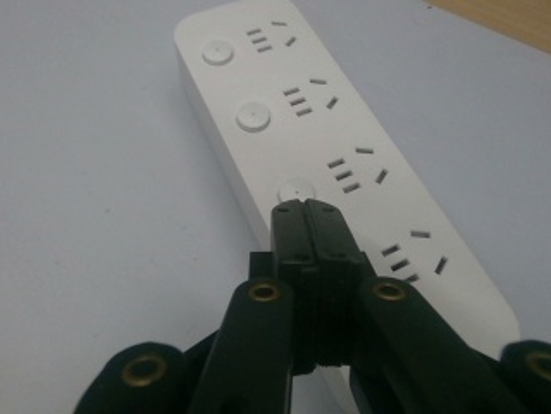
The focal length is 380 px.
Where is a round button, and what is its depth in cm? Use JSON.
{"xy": [252, 114], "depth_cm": 16.3}
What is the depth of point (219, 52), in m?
0.178
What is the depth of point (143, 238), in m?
0.173
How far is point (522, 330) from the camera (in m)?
0.161
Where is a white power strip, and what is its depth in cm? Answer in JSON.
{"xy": [303, 144], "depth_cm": 15.9}
